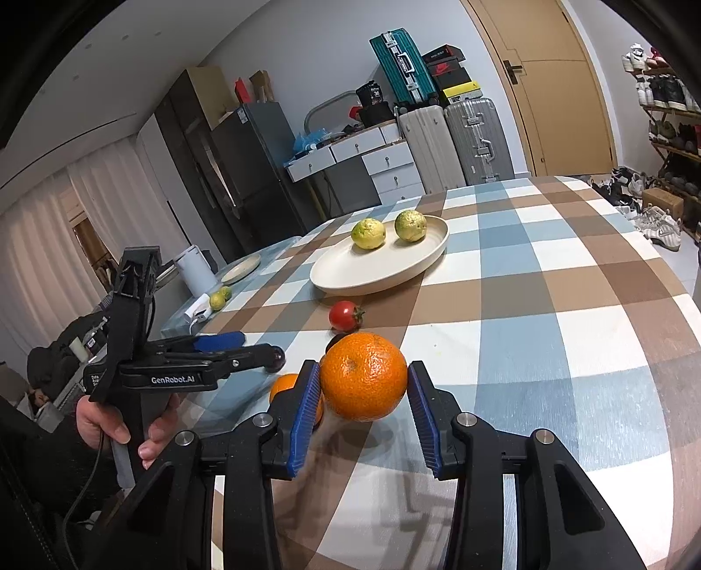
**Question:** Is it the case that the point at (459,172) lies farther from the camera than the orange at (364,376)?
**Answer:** yes

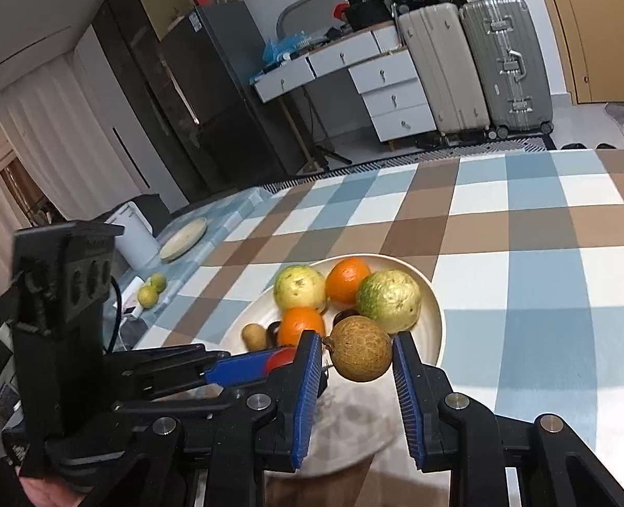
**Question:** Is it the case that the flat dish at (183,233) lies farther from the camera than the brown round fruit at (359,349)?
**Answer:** yes

